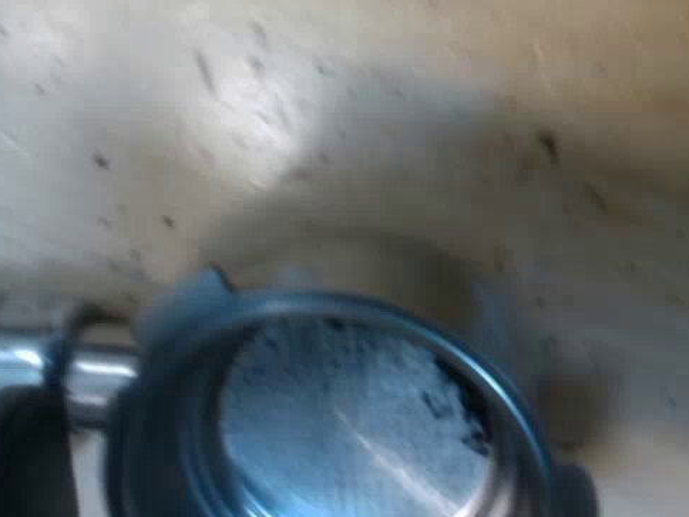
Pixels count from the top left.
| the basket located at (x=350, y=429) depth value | 131 millimetres. |
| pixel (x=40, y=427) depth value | 97 millimetres. |
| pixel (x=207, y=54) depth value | 137 millimetres. |
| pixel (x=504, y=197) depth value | 132 millimetres. |
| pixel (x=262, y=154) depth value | 140 millimetres. |
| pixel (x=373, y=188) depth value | 137 millimetres. |
